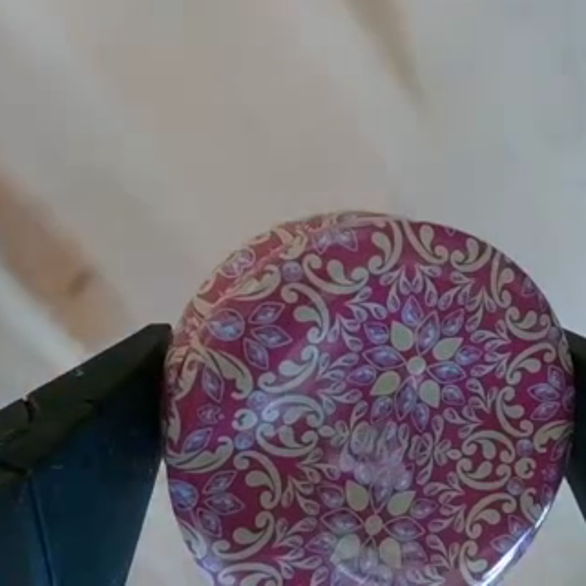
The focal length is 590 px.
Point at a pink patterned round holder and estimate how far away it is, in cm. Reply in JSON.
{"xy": [369, 386], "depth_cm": 8.0}
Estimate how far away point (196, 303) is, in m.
0.084
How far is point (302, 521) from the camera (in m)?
0.078
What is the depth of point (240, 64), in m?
0.142
